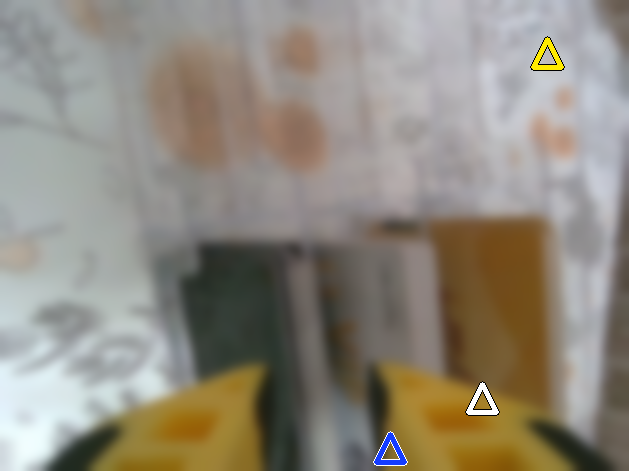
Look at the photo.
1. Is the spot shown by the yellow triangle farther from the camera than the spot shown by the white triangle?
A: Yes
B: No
A
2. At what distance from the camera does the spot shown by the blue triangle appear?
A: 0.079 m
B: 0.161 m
A
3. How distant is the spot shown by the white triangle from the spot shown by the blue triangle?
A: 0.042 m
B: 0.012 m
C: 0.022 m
C
